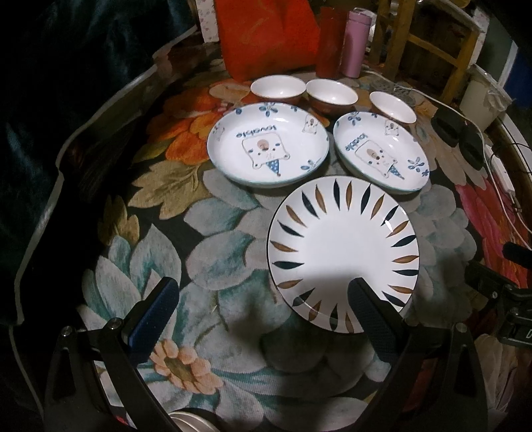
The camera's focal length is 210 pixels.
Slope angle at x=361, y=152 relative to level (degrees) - 2°
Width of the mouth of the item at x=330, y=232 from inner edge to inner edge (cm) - 18.7 cm
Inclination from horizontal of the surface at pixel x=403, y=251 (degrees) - 38°
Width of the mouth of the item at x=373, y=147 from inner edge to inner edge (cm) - 17.6 cm
